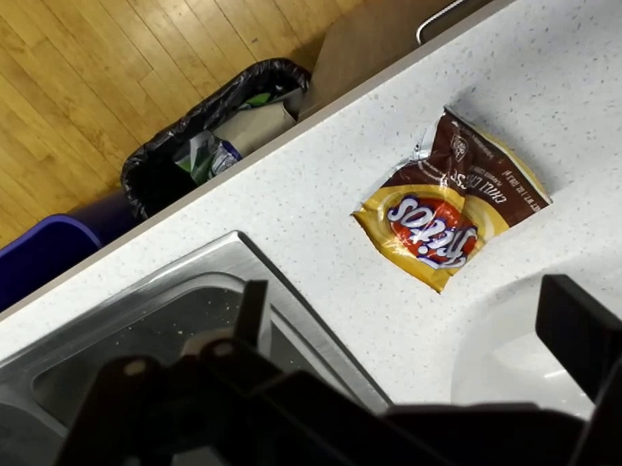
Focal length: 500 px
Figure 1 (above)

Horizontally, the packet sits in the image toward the right.
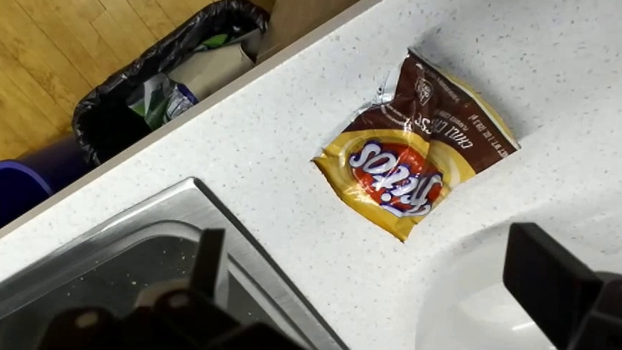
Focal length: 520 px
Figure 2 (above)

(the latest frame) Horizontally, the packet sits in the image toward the right.
